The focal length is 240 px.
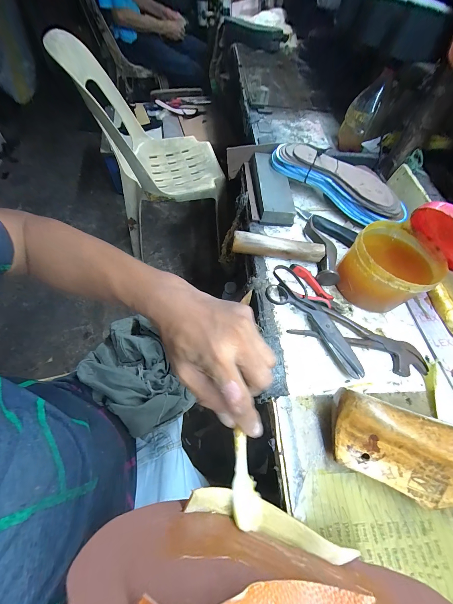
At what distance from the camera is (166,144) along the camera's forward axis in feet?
3.72

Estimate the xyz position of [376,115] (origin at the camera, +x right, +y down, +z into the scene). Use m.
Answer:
(0.367, -0.455, 0.576)

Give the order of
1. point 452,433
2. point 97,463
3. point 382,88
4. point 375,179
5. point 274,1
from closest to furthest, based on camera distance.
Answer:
1. point 452,433
2. point 97,463
3. point 375,179
4. point 382,88
5. point 274,1

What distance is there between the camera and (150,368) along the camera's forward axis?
428 millimetres

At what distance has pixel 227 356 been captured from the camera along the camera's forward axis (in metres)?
0.20

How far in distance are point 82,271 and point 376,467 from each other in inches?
14.71

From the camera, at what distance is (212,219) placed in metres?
1.37

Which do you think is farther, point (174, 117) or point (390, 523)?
point (174, 117)

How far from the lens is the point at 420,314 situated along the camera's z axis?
1.232ft

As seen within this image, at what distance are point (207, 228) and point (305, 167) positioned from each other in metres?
0.98

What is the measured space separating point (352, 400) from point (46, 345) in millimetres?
1186

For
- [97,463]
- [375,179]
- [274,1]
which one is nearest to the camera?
[97,463]

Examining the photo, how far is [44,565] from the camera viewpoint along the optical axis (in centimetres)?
21.9

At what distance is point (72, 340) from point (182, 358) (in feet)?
3.48

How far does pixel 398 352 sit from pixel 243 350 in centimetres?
25.2

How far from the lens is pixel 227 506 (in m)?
0.19

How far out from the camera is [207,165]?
1052 mm

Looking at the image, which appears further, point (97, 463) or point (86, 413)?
point (86, 413)

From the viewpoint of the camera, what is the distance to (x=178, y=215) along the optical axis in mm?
1467

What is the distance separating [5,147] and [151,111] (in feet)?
3.80

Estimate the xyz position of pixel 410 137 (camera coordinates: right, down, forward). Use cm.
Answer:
(36.5, -32.6, 46.9)

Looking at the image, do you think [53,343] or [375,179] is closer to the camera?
[375,179]

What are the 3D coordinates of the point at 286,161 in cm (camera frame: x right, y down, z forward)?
(11.9, -28.0, 47.0)
